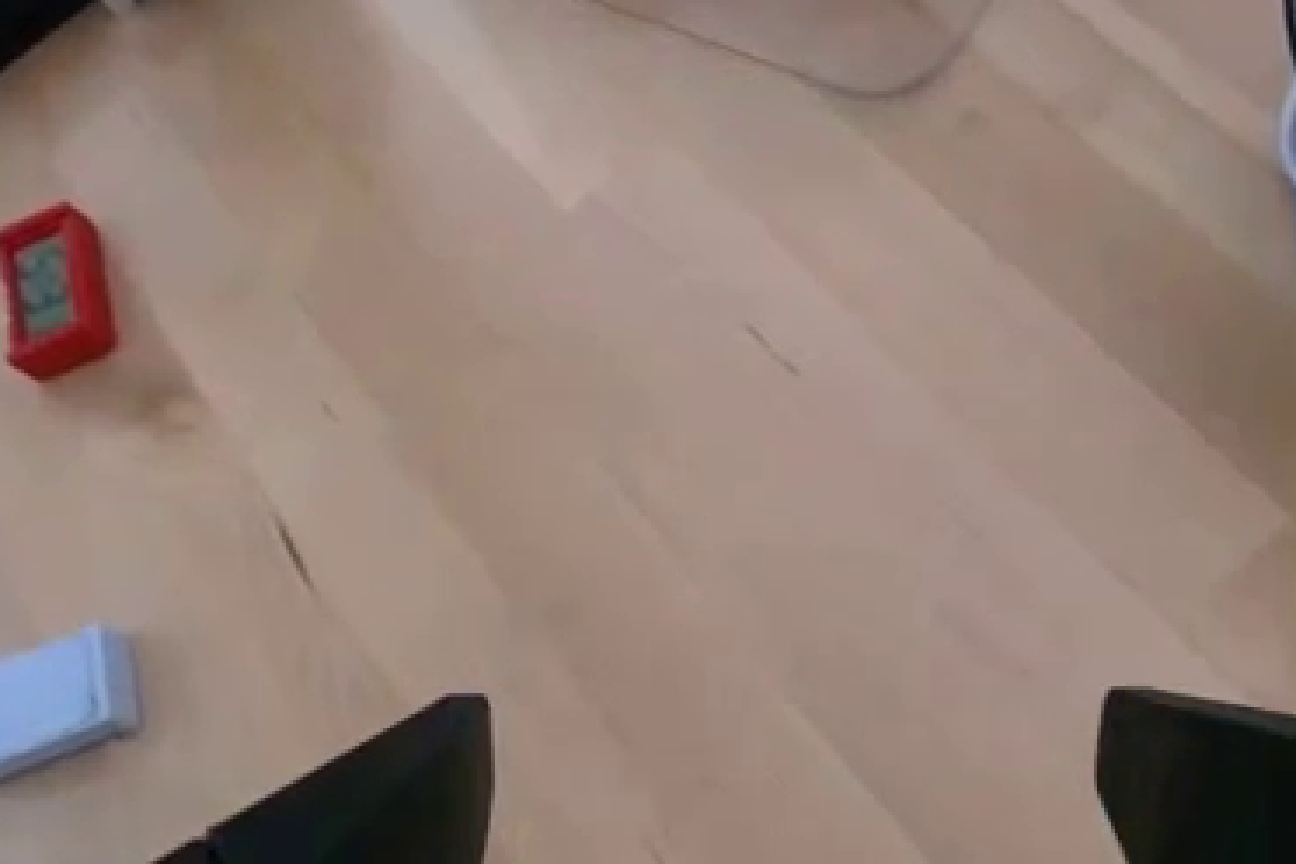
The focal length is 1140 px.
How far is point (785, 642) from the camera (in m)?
0.334
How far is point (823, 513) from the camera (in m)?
0.344
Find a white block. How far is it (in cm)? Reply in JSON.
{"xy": [36, 708], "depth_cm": 36.1}
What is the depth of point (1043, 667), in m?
0.317
